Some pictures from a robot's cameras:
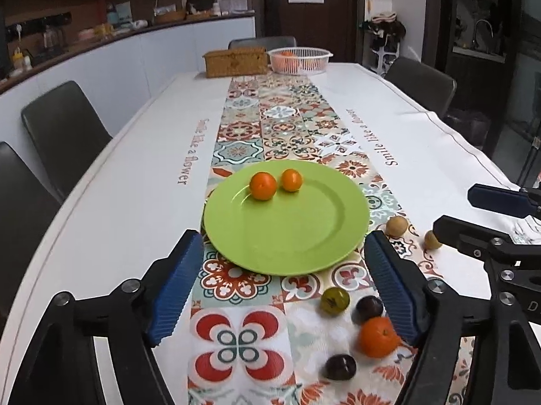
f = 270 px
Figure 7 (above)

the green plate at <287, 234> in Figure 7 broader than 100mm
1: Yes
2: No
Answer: 1: Yes
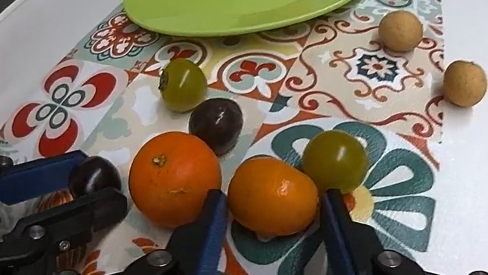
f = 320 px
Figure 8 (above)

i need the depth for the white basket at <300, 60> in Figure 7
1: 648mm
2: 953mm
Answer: 2: 953mm
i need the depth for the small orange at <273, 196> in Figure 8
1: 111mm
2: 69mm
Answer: 1: 111mm
